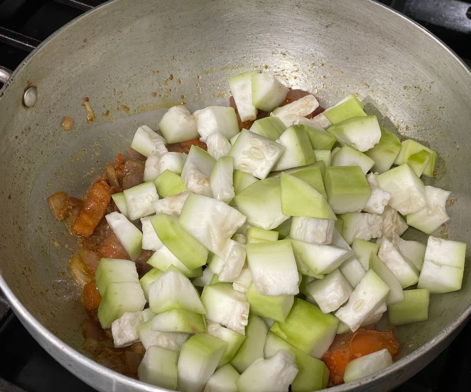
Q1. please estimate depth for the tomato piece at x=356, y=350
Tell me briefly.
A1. I'd say 367 mm.

